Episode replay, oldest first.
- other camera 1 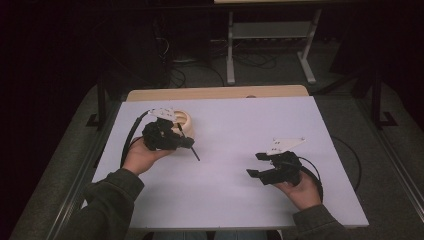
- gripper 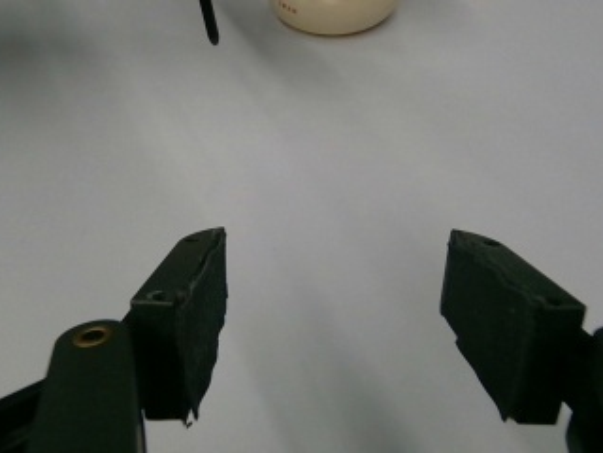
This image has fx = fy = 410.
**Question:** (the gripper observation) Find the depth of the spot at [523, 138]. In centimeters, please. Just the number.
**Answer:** 23.5

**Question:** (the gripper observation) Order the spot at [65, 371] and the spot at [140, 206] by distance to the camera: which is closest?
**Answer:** spot at [65, 371]

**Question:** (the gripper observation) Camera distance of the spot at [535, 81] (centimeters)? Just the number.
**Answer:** 26.2

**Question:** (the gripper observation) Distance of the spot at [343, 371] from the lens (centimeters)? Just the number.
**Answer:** 16.6

